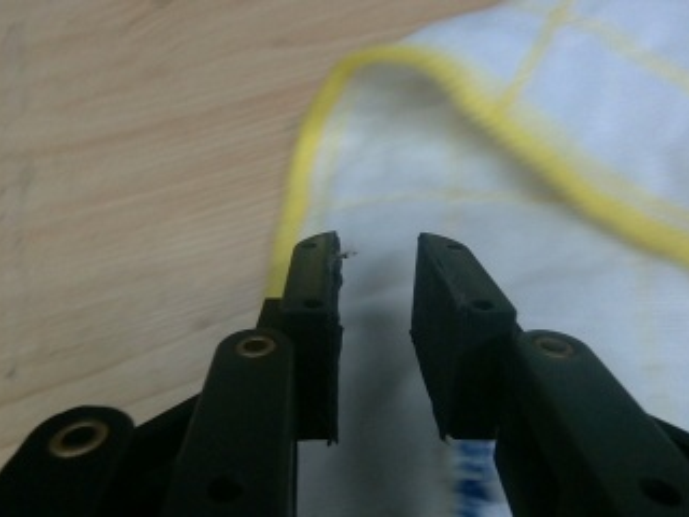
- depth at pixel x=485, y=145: 143 millimetres
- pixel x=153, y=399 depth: 119 millimetres
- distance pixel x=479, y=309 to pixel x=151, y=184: 115 millimetres
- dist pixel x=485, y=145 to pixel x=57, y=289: 136 millimetres
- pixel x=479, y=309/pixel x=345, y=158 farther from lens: pixel x=345, y=158
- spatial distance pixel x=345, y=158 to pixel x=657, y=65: 103 millimetres
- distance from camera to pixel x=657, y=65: 149 millimetres
